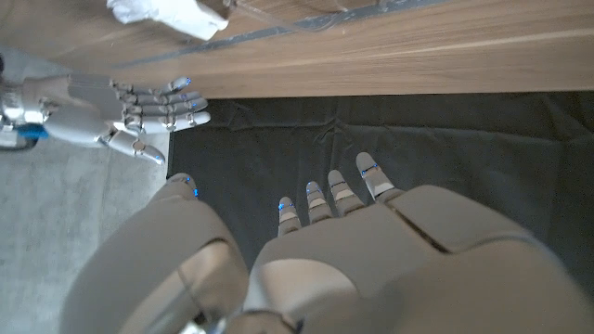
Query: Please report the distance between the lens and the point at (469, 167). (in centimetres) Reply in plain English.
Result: 39.4 cm, roughly.
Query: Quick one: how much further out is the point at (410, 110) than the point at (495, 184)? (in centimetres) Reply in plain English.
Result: By about 7.5 cm.
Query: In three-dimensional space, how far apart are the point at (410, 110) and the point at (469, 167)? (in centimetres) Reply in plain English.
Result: Around 15.0 cm.
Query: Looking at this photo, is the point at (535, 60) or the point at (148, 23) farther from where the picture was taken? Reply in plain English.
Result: The point at (148, 23), I'd say.
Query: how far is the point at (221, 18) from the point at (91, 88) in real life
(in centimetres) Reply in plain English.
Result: Approximately 19.6 cm.
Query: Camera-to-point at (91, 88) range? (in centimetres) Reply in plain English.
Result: Around 27.7 cm.
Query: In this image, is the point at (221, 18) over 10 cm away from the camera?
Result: Yes.
